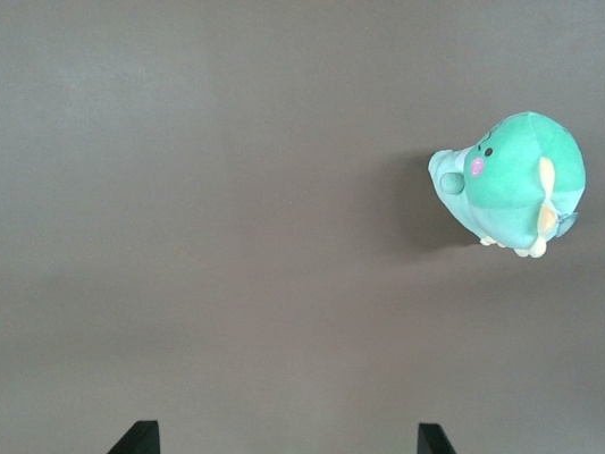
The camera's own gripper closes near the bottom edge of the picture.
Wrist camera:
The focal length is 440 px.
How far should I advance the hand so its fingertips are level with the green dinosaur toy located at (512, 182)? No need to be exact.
23 centimetres from the fingertips.
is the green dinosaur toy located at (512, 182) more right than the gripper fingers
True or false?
true
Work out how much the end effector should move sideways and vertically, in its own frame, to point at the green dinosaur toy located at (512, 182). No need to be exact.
Move the gripper 18 centimetres right and 11 centimetres up.
